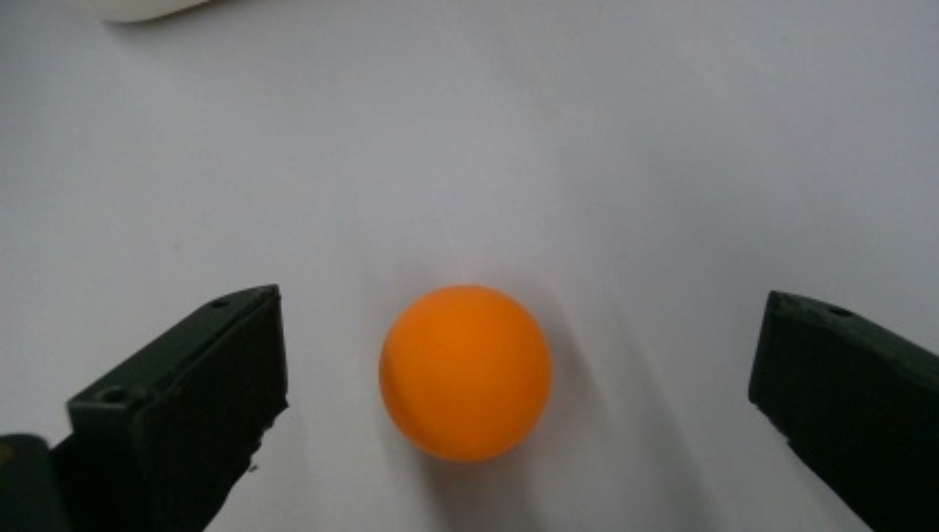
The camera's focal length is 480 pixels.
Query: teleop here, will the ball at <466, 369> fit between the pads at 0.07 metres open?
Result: yes
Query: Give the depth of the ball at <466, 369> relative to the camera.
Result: I'd estimate 9.9 centimetres.
